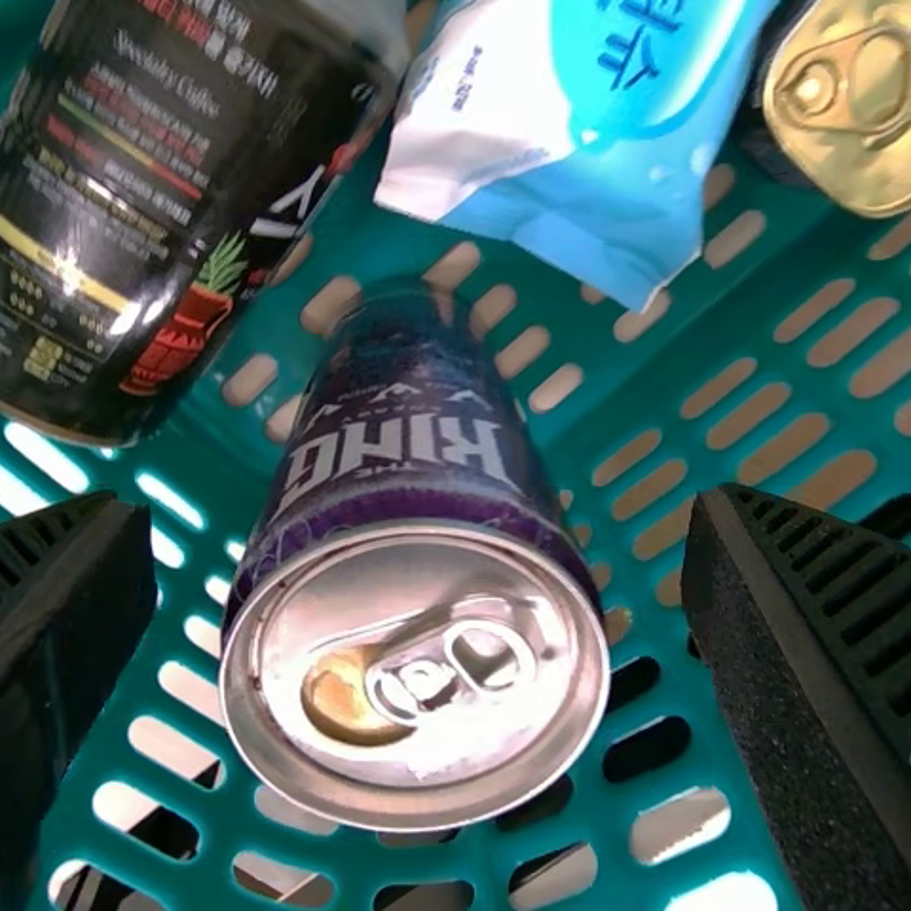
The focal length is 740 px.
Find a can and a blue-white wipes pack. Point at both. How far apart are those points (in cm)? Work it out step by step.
Can: pixel (416, 663), depth ≈ 10.1 cm
Blue-white wipes pack: pixel (558, 131), depth ≈ 16.7 cm
Offset in the image plane ≈ 10.4 cm
Depth offset = 16.7 − 10.1 = 6.6 cm
Distance = √(offset in the image plane² + depth offset²) = √(10.4² + 6.6²) = 12.3 cm
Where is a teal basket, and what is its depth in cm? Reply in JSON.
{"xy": [824, 365], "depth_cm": 19.4}
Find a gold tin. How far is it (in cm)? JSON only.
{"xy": [883, 93], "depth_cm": 17.6}
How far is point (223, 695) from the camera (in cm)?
9.8
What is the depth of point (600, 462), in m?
0.235
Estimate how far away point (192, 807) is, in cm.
16.7
